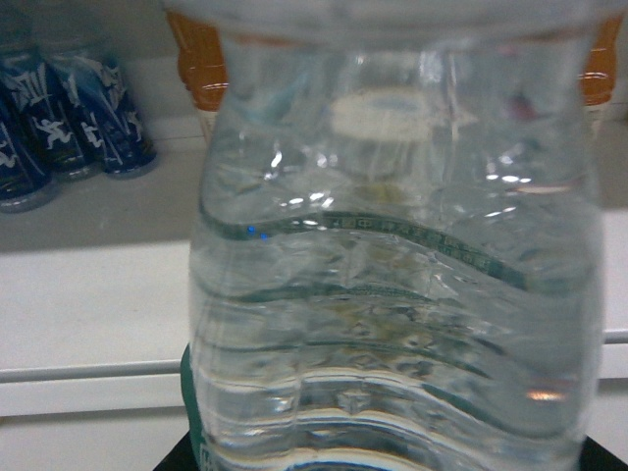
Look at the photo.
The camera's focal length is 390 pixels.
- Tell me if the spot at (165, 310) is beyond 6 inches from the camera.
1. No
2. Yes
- 2.
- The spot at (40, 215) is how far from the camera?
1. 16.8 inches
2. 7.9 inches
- 1.
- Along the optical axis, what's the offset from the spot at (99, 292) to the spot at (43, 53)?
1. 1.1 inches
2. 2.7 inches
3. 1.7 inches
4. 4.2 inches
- 2.
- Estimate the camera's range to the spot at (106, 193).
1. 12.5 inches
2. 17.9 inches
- 2.
